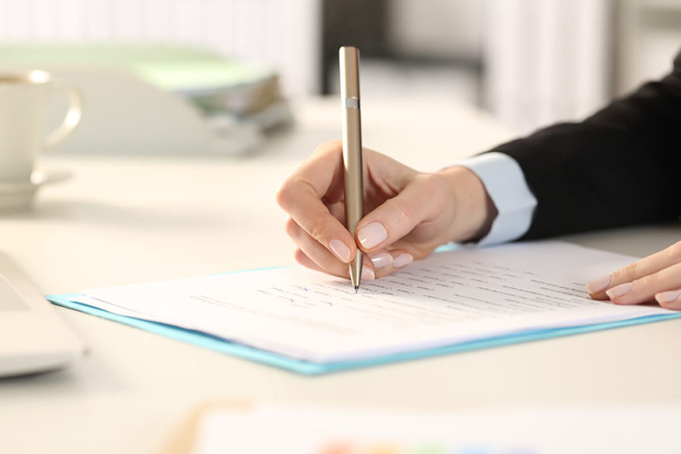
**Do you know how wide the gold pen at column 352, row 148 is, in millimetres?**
10

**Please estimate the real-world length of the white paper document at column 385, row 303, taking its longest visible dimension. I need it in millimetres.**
312

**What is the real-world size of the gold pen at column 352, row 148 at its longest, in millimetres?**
139

